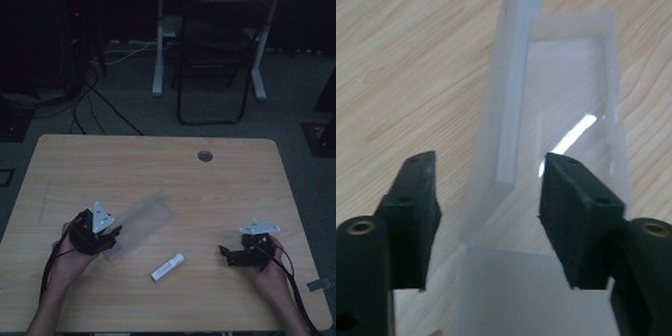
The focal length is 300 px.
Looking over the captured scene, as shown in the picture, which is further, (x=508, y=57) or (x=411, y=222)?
(x=508, y=57)

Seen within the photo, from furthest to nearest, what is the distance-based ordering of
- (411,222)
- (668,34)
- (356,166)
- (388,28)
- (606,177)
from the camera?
(388,28) → (668,34) → (356,166) → (606,177) → (411,222)

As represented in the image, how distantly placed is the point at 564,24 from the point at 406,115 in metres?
0.13

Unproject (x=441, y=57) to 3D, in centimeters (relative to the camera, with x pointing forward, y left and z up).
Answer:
(24.0, 5.0, 8.9)

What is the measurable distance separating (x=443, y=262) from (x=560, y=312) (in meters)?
0.06

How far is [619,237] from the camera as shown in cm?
7.5

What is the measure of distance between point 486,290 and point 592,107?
12.6cm

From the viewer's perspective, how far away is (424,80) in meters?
0.23

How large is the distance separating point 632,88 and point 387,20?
224 millimetres

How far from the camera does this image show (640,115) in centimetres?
19.2

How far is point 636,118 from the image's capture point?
0.19m

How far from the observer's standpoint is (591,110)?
197 mm

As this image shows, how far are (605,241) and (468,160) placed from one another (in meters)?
0.12

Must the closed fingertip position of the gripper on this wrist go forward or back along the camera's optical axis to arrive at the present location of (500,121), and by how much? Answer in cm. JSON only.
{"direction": "back", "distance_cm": 1.8}

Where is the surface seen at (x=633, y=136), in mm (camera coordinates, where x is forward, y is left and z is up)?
(186, -73, 18)

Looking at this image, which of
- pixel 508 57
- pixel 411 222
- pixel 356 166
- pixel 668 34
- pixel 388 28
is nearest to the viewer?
pixel 411 222

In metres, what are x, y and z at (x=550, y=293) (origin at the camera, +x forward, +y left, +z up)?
(0.148, -0.022, -0.059)

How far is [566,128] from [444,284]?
0.378 ft

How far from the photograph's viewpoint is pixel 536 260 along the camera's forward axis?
155 mm

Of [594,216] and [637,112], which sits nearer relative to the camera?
[594,216]

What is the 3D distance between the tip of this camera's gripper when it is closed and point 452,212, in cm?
6.7

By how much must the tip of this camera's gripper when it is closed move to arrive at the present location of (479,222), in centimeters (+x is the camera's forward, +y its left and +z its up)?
(5.5, 0.8, -2.2)

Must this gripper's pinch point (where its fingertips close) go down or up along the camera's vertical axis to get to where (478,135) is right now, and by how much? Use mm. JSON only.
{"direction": "up", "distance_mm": 29}

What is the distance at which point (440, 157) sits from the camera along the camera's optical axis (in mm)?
193

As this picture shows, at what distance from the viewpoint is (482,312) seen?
0.15 metres

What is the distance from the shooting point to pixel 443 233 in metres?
0.17

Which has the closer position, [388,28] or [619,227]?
[619,227]
